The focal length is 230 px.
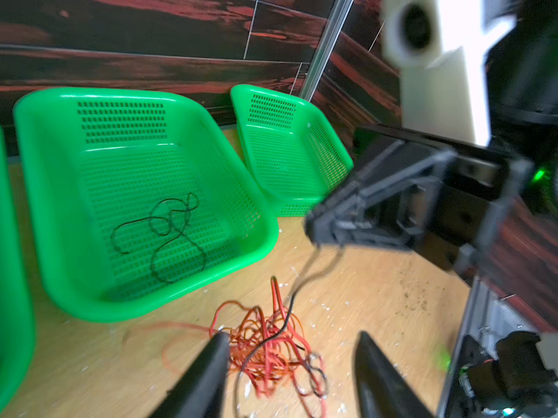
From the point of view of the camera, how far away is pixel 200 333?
329mm

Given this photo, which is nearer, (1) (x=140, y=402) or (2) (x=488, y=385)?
(1) (x=140, y=402)

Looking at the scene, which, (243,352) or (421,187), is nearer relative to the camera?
(421,187)

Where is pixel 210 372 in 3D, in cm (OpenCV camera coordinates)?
(-2.2, 4.9, 7.5)

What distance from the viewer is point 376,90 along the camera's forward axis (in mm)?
649

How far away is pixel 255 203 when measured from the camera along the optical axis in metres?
0.387

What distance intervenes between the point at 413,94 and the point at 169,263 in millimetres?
366

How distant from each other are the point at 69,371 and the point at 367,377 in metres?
0.342

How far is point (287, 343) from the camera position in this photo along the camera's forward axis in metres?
0.357

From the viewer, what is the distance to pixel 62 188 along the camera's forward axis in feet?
1.091

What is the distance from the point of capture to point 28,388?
0.820 feet

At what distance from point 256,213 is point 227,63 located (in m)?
0.363

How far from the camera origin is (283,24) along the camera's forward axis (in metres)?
0.572

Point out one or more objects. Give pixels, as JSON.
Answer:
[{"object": "black wire", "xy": [161, 231]}]

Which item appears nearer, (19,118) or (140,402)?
(140,402)

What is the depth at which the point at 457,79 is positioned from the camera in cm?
11.9

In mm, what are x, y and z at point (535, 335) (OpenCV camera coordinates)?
(379, 174, 325)

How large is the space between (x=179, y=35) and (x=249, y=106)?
225mm
